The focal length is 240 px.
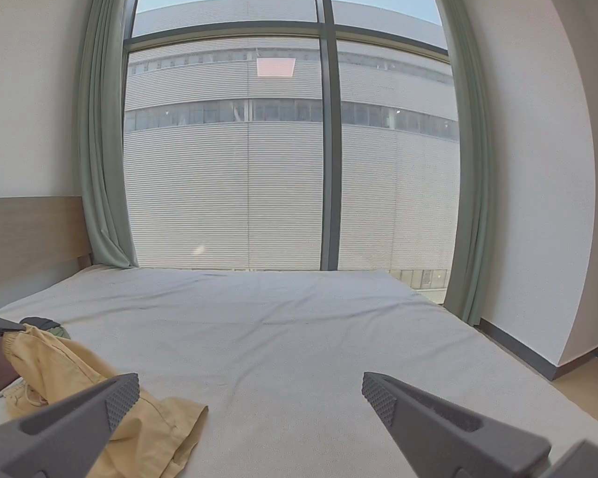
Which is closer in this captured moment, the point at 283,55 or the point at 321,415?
the point at 321,415

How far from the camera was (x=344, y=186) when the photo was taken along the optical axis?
150.4 cm

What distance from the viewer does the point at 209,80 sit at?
138.5 centimetres

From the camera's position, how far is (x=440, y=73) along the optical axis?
1.523 meters

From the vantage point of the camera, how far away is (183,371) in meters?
0.485

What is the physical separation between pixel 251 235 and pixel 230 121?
0.755 m

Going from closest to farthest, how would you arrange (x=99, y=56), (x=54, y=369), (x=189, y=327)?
(x=54, y=369)
(x=189, y=327)
(x=99, y=56)

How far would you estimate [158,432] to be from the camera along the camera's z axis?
24.9 centimetres

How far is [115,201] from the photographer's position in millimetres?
1212

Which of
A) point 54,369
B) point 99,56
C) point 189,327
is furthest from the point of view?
point 99,56

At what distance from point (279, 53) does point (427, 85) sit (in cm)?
105.4

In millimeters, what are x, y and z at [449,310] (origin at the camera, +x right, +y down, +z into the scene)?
(1071, 471, 1562)

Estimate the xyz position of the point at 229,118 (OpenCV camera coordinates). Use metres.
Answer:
(-0.426, -0.789, 1.440)

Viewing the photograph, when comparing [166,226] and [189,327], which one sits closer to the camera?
[189,327]

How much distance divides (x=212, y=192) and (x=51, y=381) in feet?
4.460

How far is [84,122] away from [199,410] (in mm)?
1712

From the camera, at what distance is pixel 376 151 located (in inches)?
59.67

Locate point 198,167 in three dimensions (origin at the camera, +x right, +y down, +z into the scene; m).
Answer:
(-0.629, -0.473, 1.439)

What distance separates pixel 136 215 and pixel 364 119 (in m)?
1.616

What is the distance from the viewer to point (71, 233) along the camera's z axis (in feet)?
3.501

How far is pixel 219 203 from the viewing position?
1.490 meters

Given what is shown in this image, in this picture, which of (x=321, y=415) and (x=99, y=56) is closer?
(x=321, y=415)

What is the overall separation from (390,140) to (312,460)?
166.7 centimetres
